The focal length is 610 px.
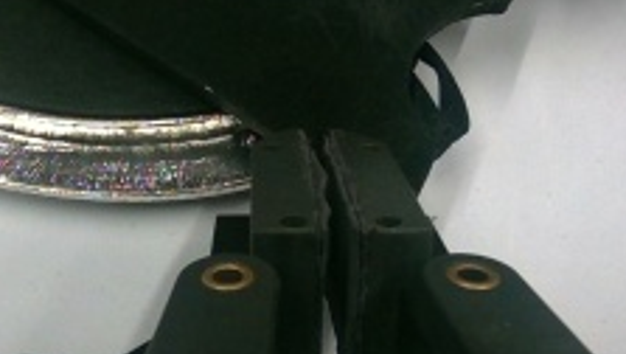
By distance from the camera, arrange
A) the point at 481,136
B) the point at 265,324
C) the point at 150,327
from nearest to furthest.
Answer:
the point at 265,324 < the point at 150,327 < the point at 481,136

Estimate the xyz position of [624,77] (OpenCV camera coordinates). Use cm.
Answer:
(7.3, -2.3, 14.8)

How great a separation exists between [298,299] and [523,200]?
0.068m

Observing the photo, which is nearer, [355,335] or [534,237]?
[355,335]

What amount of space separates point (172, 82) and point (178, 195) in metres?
0.022

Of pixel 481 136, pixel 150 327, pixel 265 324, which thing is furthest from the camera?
pixel 481 136

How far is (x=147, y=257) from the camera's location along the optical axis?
111mm

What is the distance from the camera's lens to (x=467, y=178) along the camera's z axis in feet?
0.422

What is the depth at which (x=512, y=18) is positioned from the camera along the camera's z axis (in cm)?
15.5

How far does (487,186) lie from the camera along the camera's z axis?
0.128 meters

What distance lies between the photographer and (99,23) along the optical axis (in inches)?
4.49

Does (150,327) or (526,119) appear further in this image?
(526,119)

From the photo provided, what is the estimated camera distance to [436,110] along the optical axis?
0.377ft

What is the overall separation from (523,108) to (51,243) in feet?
0.341

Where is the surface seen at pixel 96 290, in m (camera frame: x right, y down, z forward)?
(-0.039, 0.021, 0.107)

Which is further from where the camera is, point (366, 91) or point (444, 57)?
point (444, 57)

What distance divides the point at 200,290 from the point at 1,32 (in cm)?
7.8

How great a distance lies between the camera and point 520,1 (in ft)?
0.520

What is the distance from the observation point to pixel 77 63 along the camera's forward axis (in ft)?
0.369

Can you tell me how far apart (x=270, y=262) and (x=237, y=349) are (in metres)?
0.017

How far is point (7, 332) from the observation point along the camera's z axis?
0.332 ft

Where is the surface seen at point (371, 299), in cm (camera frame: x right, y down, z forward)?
(0.7, 1.5, 7.6)
